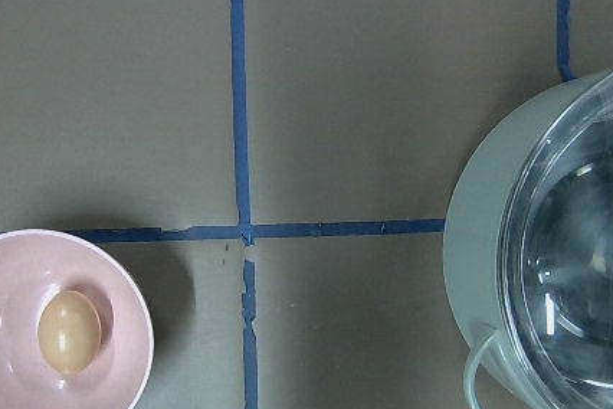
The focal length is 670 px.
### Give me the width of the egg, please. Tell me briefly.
The physical width of the egg comes out to 0.05 metres.

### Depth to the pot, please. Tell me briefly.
The pot is at a depth of 0.41 metres.

